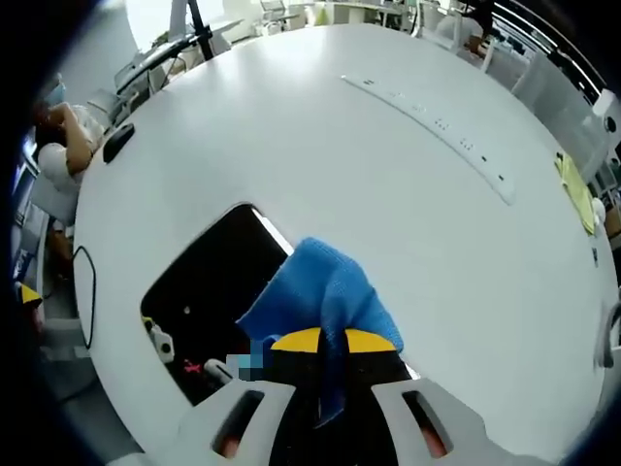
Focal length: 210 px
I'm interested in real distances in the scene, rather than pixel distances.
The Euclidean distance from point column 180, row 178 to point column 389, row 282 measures 0.235 m.
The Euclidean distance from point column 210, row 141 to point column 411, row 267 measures 0.255 m.
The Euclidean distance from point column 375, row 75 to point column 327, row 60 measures 0.105 m.
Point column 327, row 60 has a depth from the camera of 0.284 m.
